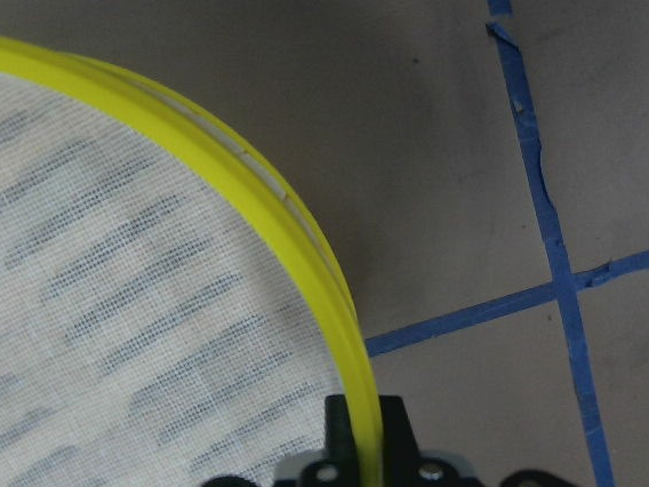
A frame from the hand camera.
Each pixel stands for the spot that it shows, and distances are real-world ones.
What's the length of the vector from the point at (451,324) to the point at (63,298)? Roughly is fine.
The point at (63,298) lies at a distance from the point at (451,324) of about 181 mm.
Depth estimate for the point at (134,361), please. Roughly is fine.
The range from the camera to the point at (134,361) is 164 mm.
Would the point at (512,38) be farther from the viewpoint than the point at (69,468)? (Y/N)
Y
Give me the range from the camera to the point at (451,324). Roughly is fine.
The point at (451,324) lies at roughly 268 mm from the camera.
What's farther from the viewpoint: the point at (31,172) or the point at (497,303)?
Of the point at (31,172) and the point at (497,303), the one with the larger depth is the point at (497,303).
depth of the point at (63,298)
Roughly is fine.
The z-distance from the camera to the point at (63,298) is 158 mm.
What's the straight distance from the point at (497,303) over to the point at (134,361)? Roughly is fine.
The segment joining the point at (497,303) and the point at (134,361) has a length of 179 mm.
